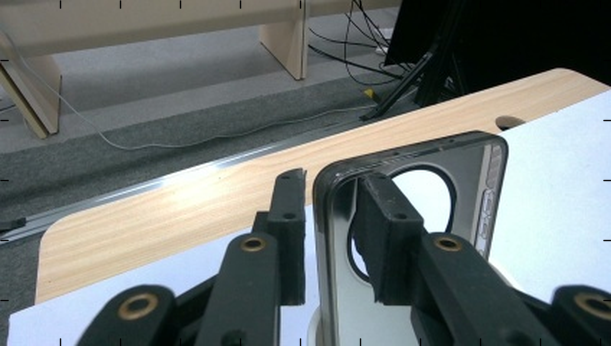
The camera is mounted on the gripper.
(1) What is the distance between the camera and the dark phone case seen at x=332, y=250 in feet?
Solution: The depth is 0.3 ft.
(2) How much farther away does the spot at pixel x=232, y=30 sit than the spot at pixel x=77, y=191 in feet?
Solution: That's about 3.3 ft.
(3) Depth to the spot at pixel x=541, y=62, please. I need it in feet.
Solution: I'd estimate 3.5 ft.
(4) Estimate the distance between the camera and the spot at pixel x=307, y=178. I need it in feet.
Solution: Around 1.1 ft.
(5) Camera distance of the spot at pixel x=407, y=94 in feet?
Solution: It's roughly 5.4 ft from the lens.
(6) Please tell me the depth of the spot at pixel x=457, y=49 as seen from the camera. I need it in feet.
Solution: Roughly 4.3 ft from the viewpoint.
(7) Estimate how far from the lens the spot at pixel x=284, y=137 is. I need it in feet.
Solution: Depth: 4.6 ft.
